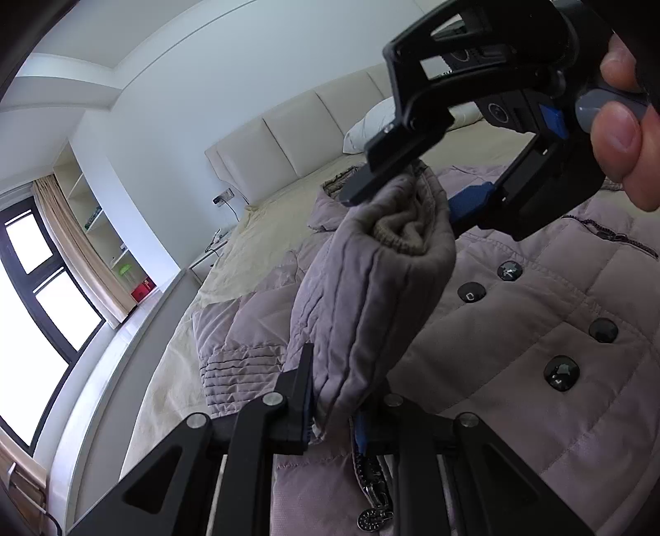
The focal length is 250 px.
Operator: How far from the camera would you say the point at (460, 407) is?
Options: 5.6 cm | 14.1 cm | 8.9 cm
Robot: 14.1 cm
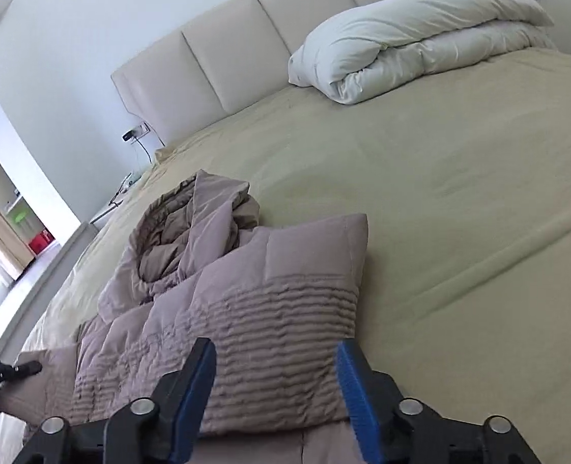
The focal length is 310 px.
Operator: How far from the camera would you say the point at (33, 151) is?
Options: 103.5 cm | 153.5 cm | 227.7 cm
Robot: 153.5 cm
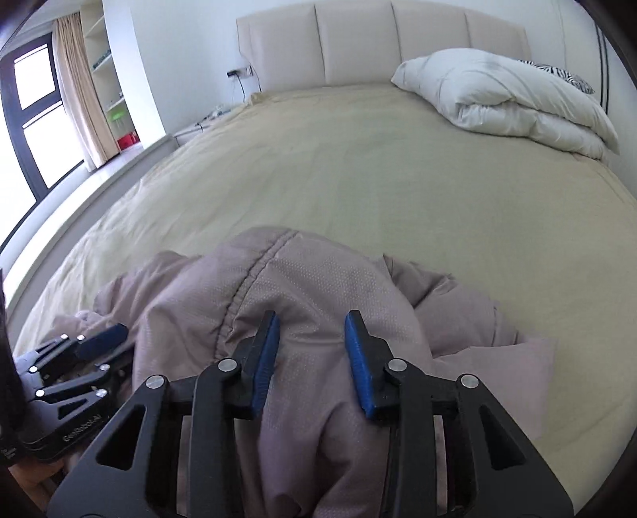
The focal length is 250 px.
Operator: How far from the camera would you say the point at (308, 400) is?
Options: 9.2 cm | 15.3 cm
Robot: 9.2 cm
